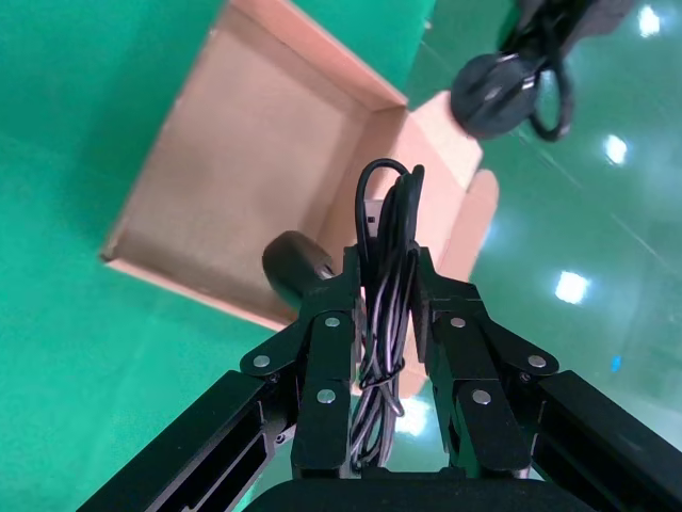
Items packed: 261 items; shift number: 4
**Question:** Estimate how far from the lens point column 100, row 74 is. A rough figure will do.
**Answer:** Somewhere near 33 centimetres.

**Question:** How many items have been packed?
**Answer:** 261 items have been packed.

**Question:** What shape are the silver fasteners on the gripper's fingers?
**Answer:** Small and round.

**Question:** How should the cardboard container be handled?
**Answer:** Gently, without crushing its thin sides.

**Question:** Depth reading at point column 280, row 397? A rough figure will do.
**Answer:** Roughly 10 centimetres.

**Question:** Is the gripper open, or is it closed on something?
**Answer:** The gripper is closed on a bundled black cable.

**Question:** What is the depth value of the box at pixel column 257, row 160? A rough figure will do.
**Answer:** Depth: 41 centimetres.

